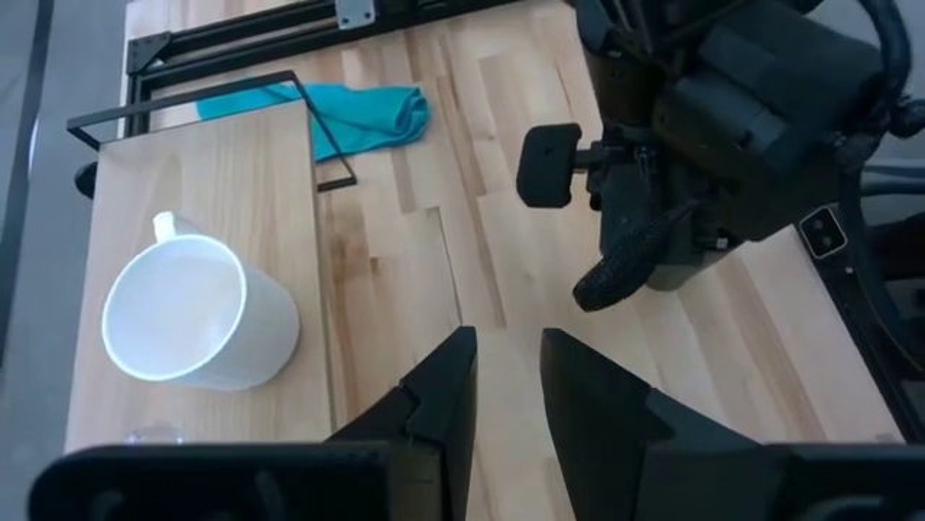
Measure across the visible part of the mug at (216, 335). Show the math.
Actual size ≈ 11.2 cm
Edges: (120, 274), (276, 373)
Size in pixels = √((276 − 120)² + (373 − 274)²) = 185 px
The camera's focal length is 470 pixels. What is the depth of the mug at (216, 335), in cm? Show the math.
Distance = focal length × actual size ÷ size in pixels = 470 × 11.2 ÷ 185 = 28.5 cm
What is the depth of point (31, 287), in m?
1.54
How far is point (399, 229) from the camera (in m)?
0.54
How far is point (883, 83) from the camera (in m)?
0.15
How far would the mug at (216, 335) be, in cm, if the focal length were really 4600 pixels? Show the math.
Distance = focal length × actual size ÷ size in pixels = 4600 × 11.2 ÷ 185 = 278.5 cm
